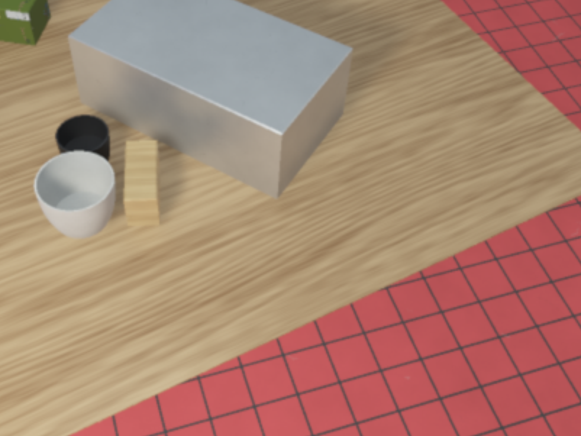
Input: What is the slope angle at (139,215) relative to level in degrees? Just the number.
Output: 90
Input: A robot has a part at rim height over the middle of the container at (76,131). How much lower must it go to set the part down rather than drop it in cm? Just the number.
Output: 2
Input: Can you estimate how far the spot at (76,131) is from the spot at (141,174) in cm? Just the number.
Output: 8
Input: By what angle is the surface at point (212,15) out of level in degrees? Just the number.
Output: 0
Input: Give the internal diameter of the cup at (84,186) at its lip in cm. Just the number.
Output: 5
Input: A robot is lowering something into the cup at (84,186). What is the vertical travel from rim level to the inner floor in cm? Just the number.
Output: 3
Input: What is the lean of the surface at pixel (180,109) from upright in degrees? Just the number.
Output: 0
